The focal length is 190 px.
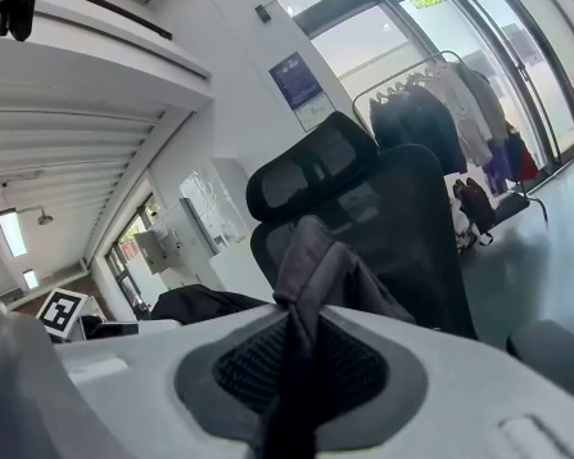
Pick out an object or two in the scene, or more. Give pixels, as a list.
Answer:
- bag (317, 265)

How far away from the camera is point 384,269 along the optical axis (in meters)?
0.393

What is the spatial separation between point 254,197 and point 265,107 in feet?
4.412

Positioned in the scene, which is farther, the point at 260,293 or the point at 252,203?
the point at 260,293

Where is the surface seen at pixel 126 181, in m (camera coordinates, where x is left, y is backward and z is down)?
(2.246, -2.260, -0.600)

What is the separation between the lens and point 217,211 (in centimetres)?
147.9

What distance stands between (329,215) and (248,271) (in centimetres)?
105.2

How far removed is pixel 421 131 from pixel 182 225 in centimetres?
196.3

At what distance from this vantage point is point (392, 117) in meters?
1.080

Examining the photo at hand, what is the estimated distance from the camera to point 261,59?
134.7 centimetres

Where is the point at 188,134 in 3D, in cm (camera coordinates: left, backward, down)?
(107.1, -181.9, -98.4)

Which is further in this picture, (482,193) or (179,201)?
(179,201)

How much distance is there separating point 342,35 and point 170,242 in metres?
2.632

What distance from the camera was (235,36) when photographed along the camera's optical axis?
134.5 centimetres

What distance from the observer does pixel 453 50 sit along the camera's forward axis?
98.1cm

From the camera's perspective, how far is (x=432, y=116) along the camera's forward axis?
3.034ft

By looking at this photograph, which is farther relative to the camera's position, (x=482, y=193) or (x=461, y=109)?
(x=482, y=193)

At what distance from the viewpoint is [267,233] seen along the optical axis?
56.7 cm
